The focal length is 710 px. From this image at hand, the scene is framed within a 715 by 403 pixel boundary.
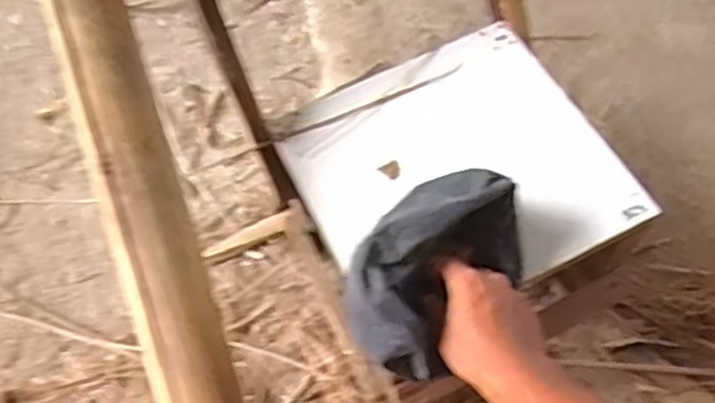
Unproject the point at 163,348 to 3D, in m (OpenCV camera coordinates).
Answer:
(-0.154, 0.117, 0.562)

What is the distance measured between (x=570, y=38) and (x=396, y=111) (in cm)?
43.9

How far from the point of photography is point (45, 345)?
2.644 ft

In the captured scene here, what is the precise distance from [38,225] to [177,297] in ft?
1.350

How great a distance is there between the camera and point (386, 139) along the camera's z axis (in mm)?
716

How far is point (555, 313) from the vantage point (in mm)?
808

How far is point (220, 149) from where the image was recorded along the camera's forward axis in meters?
0.959

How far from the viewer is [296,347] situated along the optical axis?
0.807m

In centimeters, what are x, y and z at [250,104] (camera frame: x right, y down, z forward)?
(-10.5, -9.6, 69.5)

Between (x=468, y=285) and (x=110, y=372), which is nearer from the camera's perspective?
(x=468, y=285)

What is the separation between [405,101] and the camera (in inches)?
29.16

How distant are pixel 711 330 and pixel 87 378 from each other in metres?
0.717

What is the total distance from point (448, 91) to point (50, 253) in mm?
521

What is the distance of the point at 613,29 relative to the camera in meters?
1.044

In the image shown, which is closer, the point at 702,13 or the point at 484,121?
the point at 484,121

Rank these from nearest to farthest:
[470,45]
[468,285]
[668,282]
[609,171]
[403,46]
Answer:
1. [468,285]
2. [609,171]
3. [470,45]
4. [668,282]
5. [403,46]

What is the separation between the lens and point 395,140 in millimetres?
716

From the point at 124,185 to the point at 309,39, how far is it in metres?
0.534

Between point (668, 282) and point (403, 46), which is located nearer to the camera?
point (668, 282)

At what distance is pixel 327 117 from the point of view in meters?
0.734

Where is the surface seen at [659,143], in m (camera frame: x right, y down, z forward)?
(0.411, -0.079, 0.962)

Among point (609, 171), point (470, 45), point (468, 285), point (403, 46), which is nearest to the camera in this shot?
point (468, 285)

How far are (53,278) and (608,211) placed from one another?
639mm
